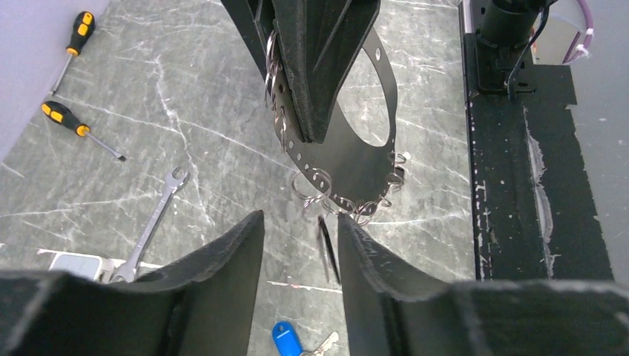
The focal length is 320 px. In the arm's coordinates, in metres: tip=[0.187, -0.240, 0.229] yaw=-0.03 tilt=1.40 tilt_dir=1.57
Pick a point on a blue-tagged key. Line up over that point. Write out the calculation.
Blue-tagged key: at (285, 335)
Going straight down, the gripper lands at: (345, 295)
Error right in the image ≈ -0.062 m
Error up in the image ≈ -0.039 m
Image right, in the arm's axes = (cos(yaw), sin(yaw)) = (cos(-0.03), sin(-0.03)) = (1.000, -0.030)
Image up, in the arm's axes = (-sin(yaw), cos(yaw)) = (0.030, 1.000)
Move = error right · image right + error up · image up = -0.062 · (1.000, -0.030) + (-0.039) · (0.030, 1.000) = (-0.063, -0.037) m
Goal = tip + move = (0.187, -0.240) + (-0.063, -0.037) = (0.124, -0.277) m
Distance to move = √((-0.063)² + (-0.037)²) = 0.073 m
Lined up already (within 0.02 m)? 0.073 ≥ 0.02, so no
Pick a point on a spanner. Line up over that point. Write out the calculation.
Spanner: at (125, 272)
Going straight down, the gripper lands at: (345, 295)
Error right in the image ≈ -0.265 m
Error up in the image ≈ 0.029 m
Image right, in the arm's axes = (cos(yaw), sin(yaw)) = (cos(-0.03), sin(-0.03)) = (1.000, -0.030)
Image up, in the arm's axes = (-sin(yaw), cos(yaw)) = (0.030, 1.000)
Move = error right · image right + error up · image up = -0.265 · (1.000, -0.030) + 0.029 · (0.030, 1.000) = (-0.264, 0.037) m
Goal = tip + move = (0.187, -0.240) + (-0.264, 0.037) = (-0.077, -0.203) m
Distance to move = √((-0.264)² + 0.037²) = 0.267 m
Lined up already (within 0.02 m)? 0.267 ≥ 0.02, so no
